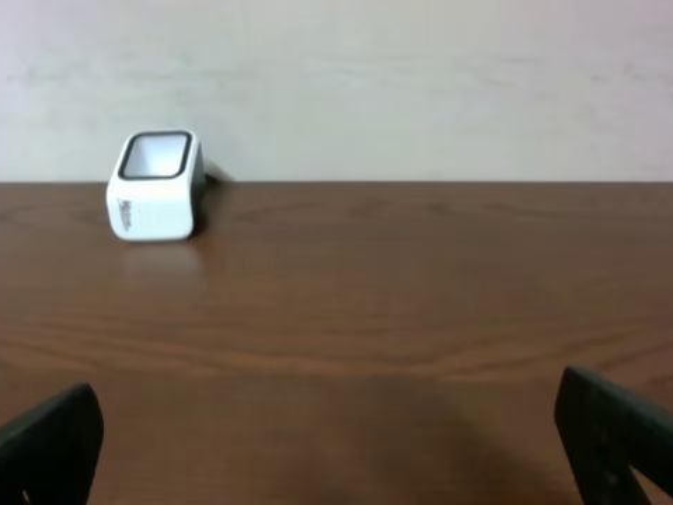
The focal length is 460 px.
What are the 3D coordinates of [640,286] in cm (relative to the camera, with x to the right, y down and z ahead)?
(27.0, 3.1, 41.3)

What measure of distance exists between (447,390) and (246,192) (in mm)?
377

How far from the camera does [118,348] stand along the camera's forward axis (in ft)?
1.13

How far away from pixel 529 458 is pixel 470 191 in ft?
1.24

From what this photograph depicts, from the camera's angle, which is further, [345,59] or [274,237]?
[345,59]

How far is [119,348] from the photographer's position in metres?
0.34

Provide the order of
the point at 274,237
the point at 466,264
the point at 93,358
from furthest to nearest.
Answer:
the point at 274,237 → the point at 466,264 → the point at 93,358

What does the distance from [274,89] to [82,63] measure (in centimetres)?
24.0

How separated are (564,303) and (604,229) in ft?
0.54

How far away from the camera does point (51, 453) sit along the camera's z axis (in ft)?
0.25

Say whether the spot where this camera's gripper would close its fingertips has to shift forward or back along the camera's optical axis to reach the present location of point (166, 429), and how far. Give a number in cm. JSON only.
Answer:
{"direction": "forward", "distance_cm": 18.8}

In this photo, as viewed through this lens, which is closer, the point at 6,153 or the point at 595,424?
the point at 595,424

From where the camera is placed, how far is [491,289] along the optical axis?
0.41m

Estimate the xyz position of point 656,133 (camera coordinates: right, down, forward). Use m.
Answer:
(0.398, -0.148, 0.578)

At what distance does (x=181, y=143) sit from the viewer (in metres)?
0.51

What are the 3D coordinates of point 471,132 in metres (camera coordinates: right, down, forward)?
(0.171, -0.152, 0.581)

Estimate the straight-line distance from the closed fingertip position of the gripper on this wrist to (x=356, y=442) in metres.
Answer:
0.20

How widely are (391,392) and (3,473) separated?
26.7 cm

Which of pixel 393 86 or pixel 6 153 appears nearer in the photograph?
pixel 393 86

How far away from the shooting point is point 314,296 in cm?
40.1

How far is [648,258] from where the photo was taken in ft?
1.48

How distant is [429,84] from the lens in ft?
1.81

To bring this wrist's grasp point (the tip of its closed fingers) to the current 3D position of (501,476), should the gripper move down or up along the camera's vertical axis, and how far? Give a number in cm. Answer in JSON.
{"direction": "down", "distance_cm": 9.1}

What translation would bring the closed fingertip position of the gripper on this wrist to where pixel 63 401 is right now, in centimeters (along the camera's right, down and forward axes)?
(-4.8, -0.6, -1.1)

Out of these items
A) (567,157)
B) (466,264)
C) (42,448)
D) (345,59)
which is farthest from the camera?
(567,157)

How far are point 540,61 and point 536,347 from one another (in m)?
0.36

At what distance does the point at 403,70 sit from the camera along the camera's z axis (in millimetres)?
545
